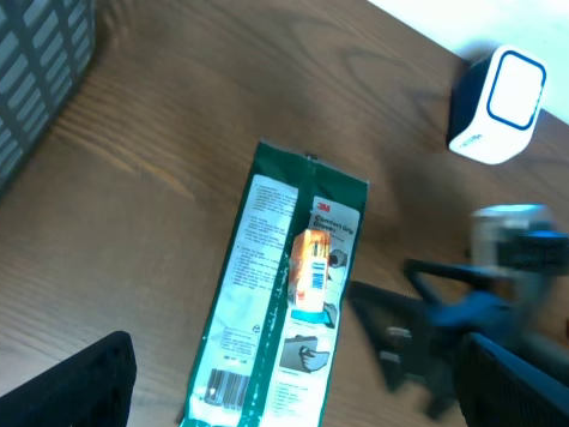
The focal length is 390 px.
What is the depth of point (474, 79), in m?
0.493
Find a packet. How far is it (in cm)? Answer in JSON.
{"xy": [258, 385], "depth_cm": 36.6}
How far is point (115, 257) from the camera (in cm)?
36.2
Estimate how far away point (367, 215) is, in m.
0.458
